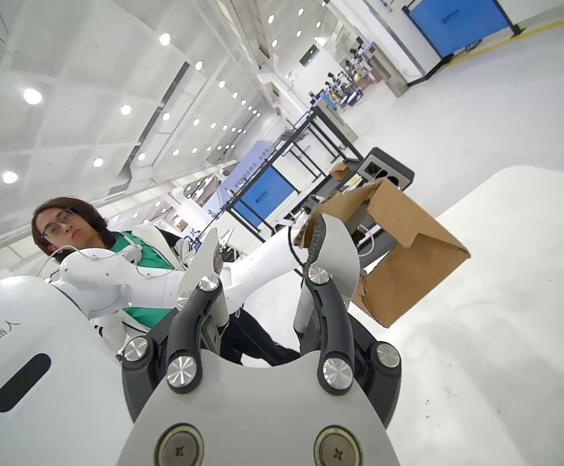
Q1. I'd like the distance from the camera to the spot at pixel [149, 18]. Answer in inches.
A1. 101.3 in.

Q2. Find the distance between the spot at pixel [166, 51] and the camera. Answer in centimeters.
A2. 317.1 cm.

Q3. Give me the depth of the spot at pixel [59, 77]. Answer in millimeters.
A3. 2227 mm.

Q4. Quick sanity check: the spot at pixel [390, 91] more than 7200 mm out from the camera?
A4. No.

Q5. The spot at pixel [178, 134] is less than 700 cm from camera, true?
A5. Yes.

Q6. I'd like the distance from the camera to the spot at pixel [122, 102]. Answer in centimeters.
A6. 319.4 cm.

